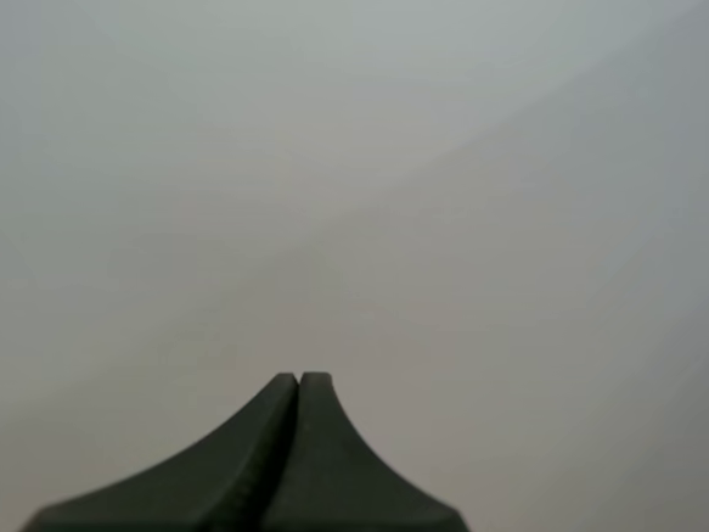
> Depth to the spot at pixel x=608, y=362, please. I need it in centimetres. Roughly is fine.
Looks like 36 cm.
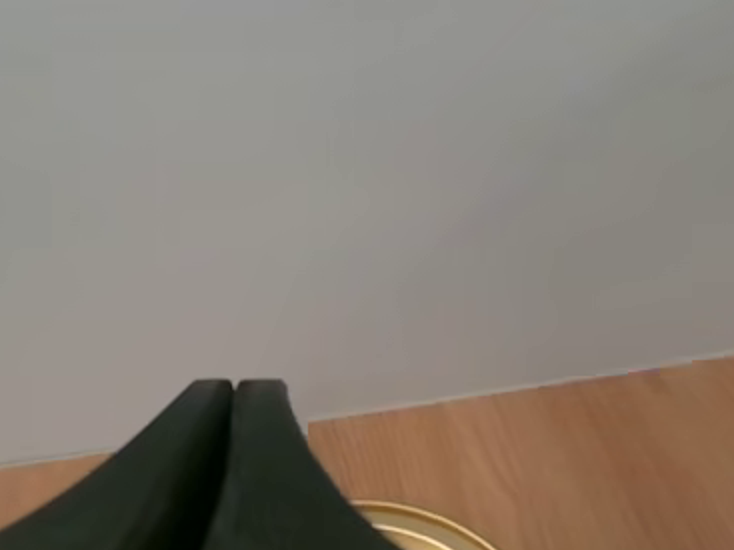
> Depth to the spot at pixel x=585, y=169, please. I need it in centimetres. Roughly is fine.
Looks like 43 cm.
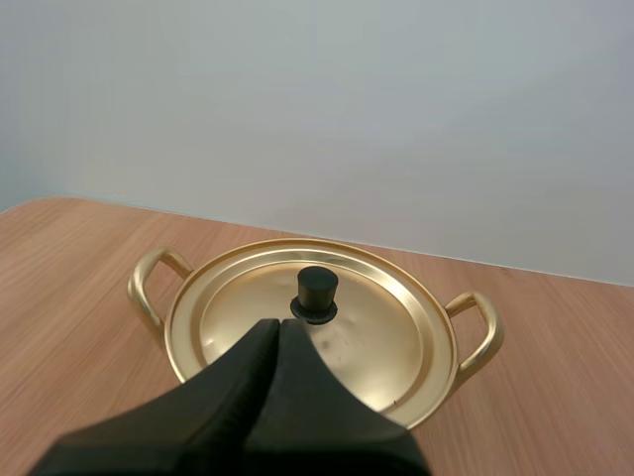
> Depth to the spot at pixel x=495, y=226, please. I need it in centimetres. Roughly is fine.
Looks like 42 cm.
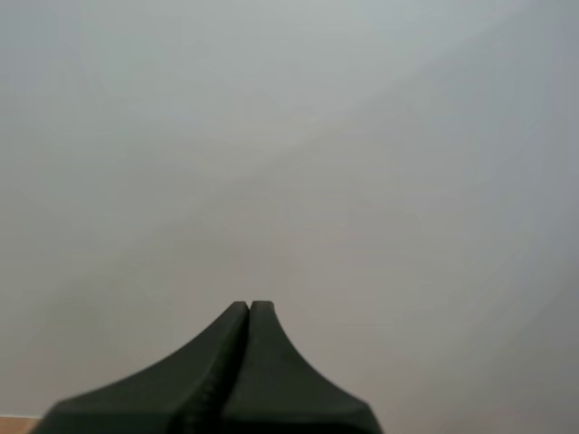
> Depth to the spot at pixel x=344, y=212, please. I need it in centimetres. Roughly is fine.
Looks like 32 cm.
